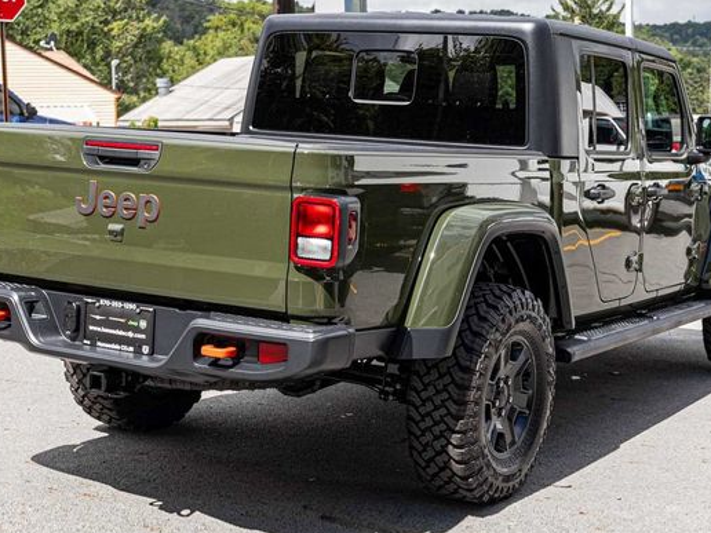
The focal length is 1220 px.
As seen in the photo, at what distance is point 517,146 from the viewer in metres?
5.67

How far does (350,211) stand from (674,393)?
386 centimetres

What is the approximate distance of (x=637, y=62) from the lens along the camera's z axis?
21.4 feet

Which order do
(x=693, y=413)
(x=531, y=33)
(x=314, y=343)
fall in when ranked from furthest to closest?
(x=693, y=413)
(x=531, y=33)
(x=314, y=343)

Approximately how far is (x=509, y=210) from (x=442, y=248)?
18.5 inches

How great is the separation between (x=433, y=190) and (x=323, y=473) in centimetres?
153

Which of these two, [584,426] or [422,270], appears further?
[584,426]

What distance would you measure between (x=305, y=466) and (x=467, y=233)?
1.53 meters

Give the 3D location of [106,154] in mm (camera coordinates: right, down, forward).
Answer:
(-925, -415, 4519)

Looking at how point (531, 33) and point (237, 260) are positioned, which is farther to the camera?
point (531, 33)

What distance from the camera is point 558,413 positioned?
6.67 metres

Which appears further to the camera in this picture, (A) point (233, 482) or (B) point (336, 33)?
(B) point (336, 33)

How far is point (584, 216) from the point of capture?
18.8 ft

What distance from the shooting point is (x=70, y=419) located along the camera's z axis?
623 centimetres

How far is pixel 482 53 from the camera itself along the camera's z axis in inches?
229

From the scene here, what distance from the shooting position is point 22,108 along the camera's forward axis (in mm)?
19199

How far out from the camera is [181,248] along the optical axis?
437 cm

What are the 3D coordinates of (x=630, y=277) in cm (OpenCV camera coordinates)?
(143, 6, 634)

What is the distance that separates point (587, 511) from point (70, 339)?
84.6 inches

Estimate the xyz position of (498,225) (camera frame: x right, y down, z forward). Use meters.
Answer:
(0.55, -0.16, 4.71)

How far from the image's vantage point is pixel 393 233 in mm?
4363

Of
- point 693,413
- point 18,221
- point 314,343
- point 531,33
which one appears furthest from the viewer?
point 693,413

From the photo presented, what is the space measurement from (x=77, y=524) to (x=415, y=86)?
2659 mm
